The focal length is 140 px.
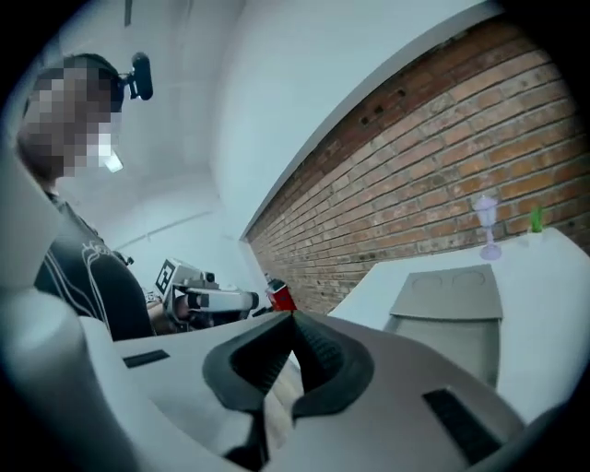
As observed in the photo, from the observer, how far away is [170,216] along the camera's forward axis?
173.9 cm

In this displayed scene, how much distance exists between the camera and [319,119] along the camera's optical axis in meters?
0.464

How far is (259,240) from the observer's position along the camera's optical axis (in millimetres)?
1832

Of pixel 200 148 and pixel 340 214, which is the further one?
pixel 200 148

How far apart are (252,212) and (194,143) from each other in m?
1.673

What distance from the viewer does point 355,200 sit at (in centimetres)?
63.3

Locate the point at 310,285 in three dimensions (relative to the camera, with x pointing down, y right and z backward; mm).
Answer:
(436, 133, -1252)

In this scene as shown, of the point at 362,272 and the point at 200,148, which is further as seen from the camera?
the point at 200,148

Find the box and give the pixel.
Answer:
(452, 300)

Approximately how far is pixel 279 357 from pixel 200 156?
2.880 m

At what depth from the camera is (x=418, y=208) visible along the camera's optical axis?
0.425m

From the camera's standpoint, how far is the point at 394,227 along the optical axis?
0.528 m

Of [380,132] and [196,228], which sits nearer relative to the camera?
[380,132]

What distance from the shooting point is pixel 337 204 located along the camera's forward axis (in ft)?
2.362

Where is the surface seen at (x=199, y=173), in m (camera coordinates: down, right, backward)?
(-1.147, -1.707, -2.062)

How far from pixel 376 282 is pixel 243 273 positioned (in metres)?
2.044

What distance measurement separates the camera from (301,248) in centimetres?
113.4

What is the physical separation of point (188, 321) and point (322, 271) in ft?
3.102
